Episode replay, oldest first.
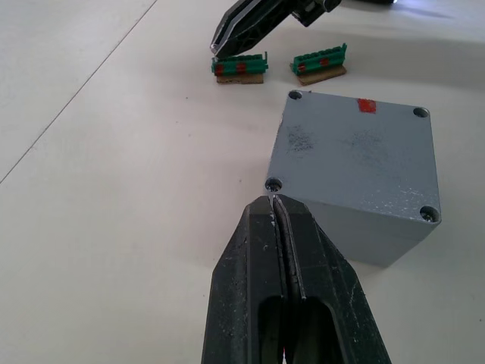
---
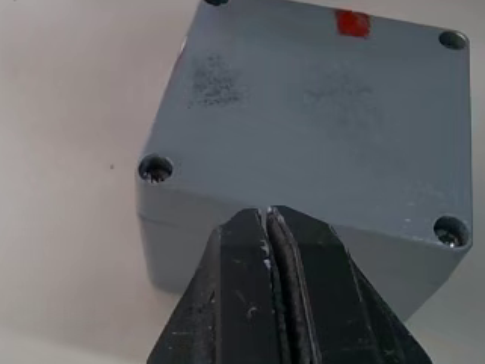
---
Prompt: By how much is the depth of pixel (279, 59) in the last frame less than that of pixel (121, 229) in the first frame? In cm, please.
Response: 2.6 cm

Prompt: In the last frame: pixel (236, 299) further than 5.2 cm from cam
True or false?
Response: true

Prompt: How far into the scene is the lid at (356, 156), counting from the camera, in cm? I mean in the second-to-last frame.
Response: about 13.3 cm

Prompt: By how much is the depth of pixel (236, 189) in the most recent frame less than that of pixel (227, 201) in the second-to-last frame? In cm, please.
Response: 5.6 cm

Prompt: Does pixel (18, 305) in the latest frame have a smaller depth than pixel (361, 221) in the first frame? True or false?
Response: false

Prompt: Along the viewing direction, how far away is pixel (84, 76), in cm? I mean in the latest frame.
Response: about 20.7 cm

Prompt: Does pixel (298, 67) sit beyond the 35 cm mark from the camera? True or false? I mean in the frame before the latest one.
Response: false

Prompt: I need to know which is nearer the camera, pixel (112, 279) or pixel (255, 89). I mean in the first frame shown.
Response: pixel (112, 279)

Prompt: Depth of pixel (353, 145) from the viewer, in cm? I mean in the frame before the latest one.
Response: about 13.7 cm

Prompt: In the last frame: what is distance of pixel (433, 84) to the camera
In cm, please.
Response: about 14.7 cm

